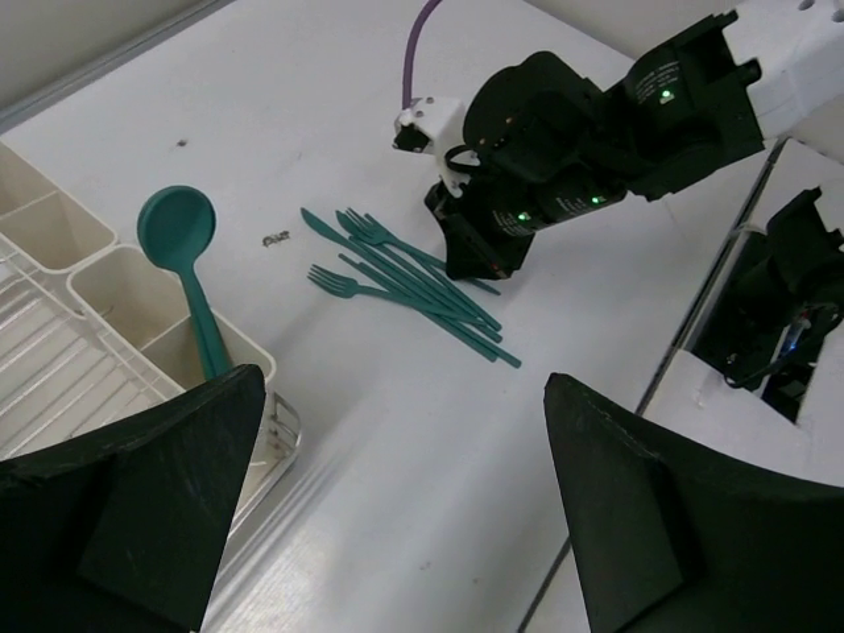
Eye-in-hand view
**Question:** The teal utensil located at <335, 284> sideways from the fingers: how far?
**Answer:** 3.2 inches to the left

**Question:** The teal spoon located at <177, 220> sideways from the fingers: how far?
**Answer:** 4.9 inches to the left

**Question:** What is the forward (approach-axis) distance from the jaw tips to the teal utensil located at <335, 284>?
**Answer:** Roughly 10.6 inches

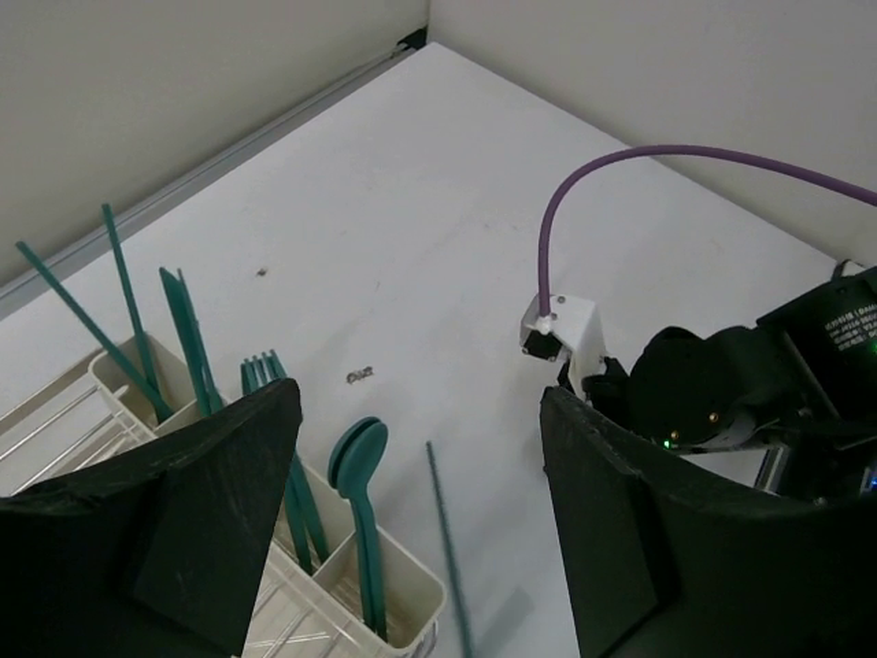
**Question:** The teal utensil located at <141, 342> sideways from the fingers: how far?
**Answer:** 7.4 inches to the left

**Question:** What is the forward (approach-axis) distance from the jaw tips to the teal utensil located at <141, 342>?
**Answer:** Roughly 5.2 inches

